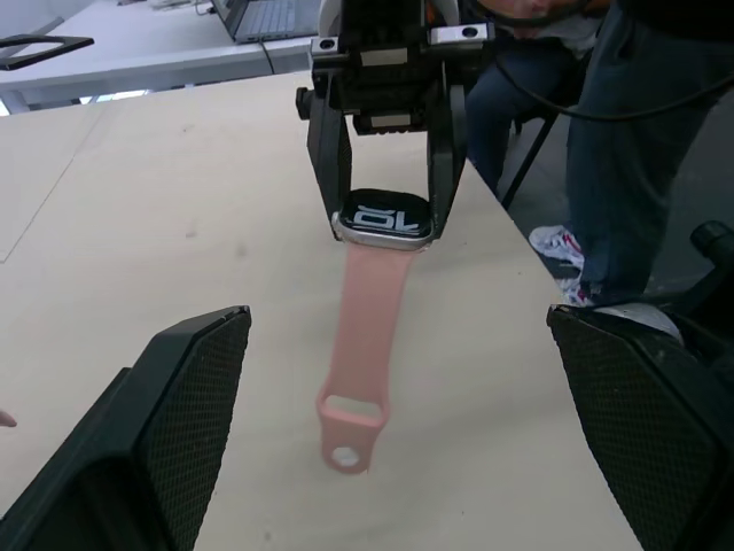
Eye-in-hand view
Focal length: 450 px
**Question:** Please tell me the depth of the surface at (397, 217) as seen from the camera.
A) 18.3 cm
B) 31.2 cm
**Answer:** A

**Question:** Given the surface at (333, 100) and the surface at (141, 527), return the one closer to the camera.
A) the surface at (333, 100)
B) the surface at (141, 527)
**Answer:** B

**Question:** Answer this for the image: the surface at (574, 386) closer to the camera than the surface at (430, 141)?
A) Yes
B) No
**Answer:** A

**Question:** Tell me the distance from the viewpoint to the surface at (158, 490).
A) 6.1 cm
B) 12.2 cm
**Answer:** A

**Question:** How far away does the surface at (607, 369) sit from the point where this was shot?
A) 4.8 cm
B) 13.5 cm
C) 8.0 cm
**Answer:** C

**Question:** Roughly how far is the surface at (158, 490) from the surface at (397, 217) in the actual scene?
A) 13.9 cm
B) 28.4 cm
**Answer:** A

